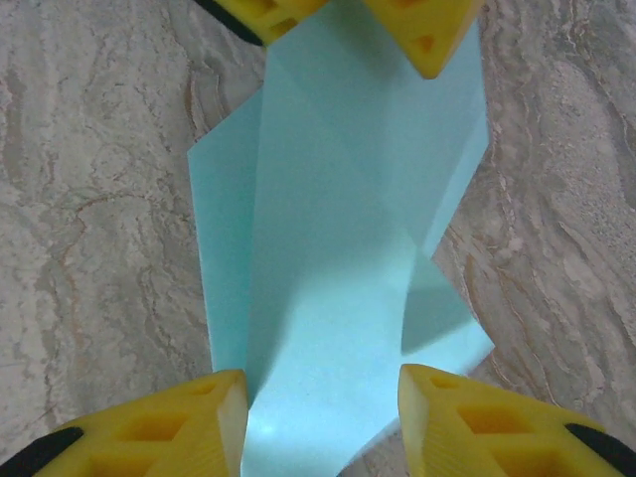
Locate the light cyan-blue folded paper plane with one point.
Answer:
[338, 249]

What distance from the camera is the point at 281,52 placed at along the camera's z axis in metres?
0.09

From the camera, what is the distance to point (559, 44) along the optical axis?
252mm

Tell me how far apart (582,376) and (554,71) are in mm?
183

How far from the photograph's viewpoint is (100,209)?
0.12 m

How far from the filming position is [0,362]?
102mm

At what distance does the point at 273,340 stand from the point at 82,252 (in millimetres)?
67

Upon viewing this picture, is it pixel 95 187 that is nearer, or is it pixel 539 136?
pixel 95 187

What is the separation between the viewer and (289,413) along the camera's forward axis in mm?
104

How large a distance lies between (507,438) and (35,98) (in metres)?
0.17

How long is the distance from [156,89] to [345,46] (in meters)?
0.09

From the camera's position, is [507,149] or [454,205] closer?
[454,205]

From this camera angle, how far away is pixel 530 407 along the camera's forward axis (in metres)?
0.07

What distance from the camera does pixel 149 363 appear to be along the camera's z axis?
0.368ft

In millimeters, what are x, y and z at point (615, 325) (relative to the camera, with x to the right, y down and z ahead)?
(133, 39, 172)

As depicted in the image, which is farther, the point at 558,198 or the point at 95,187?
the point at 558,198

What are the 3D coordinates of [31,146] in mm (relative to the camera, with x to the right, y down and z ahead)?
(-94, -30, 126)

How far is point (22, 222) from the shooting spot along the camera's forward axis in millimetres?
116
